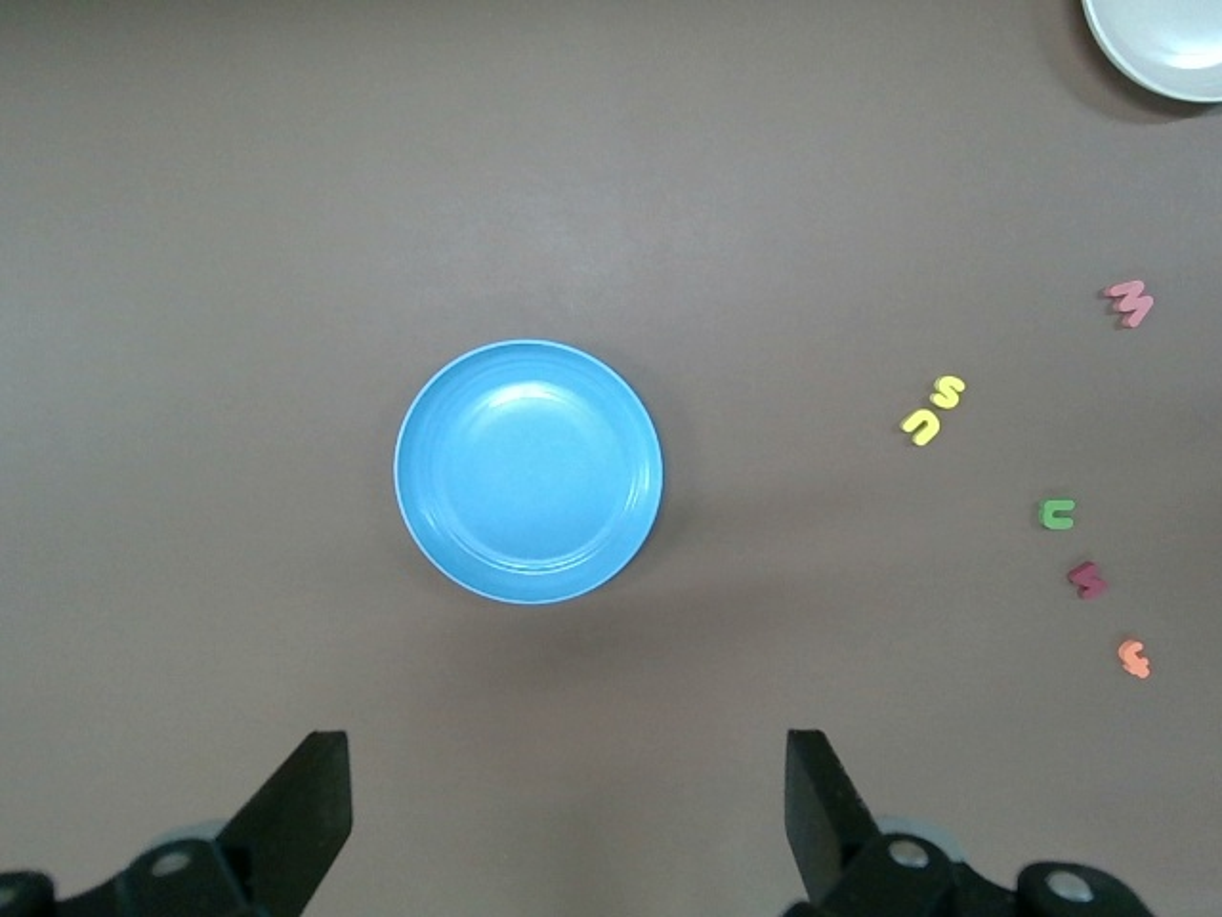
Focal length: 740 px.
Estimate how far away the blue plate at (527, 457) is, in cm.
54.7
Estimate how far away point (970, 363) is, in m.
0.563
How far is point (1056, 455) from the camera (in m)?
0.573
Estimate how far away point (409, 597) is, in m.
0.581
